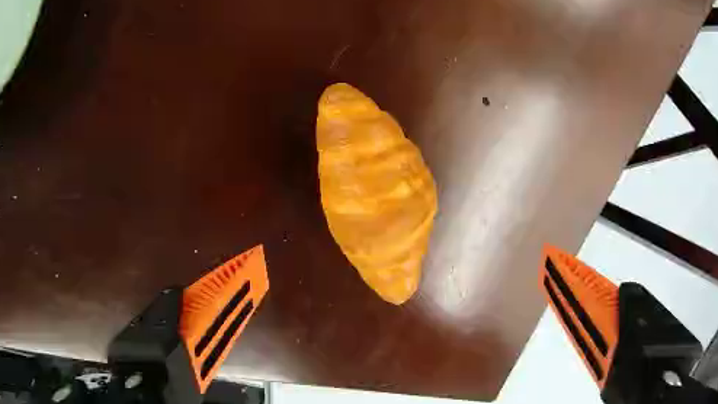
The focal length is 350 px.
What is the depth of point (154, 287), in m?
0.200
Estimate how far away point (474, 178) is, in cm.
25.2
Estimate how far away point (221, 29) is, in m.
0.178
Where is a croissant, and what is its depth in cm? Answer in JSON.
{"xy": [377, 194], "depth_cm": 18.4}
